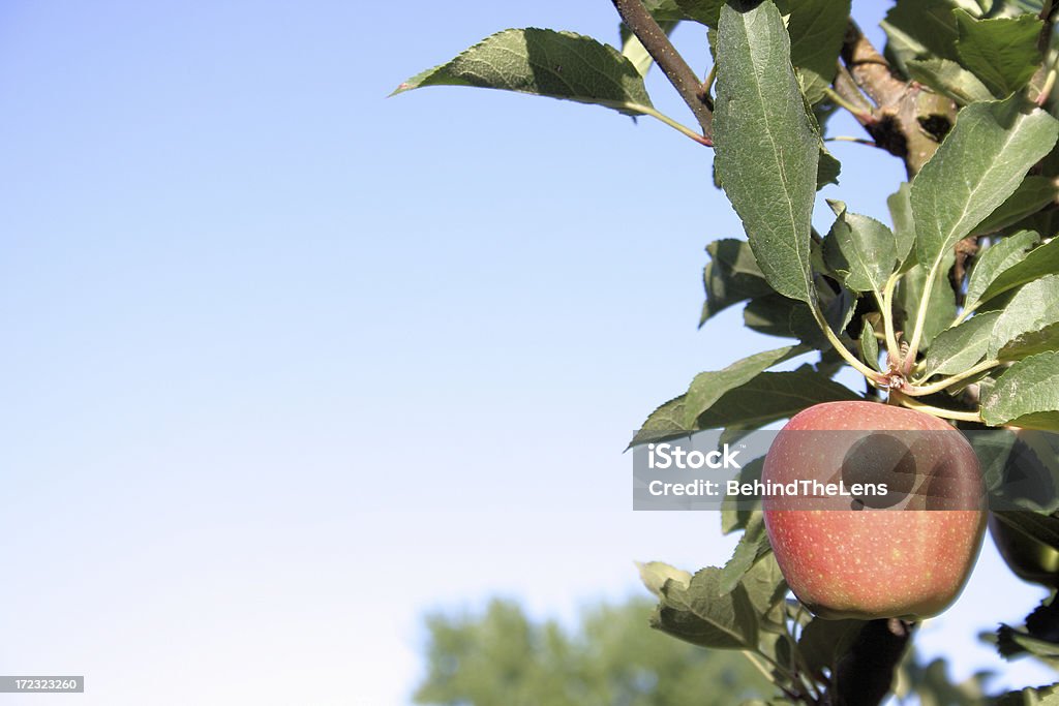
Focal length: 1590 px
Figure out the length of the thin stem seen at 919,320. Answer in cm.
Approximately 3.9 centimeters
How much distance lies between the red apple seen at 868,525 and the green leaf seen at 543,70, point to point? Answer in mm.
Approximately 185 millimeters
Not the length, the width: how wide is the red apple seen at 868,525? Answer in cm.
Approximately 7.4 centimeters
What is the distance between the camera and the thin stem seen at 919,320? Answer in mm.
Approximately 520 millimeters
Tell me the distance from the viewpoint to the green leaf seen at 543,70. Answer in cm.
Approximately 53.8 centimeters
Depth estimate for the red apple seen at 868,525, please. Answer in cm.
Approximately 51.0 centimeters
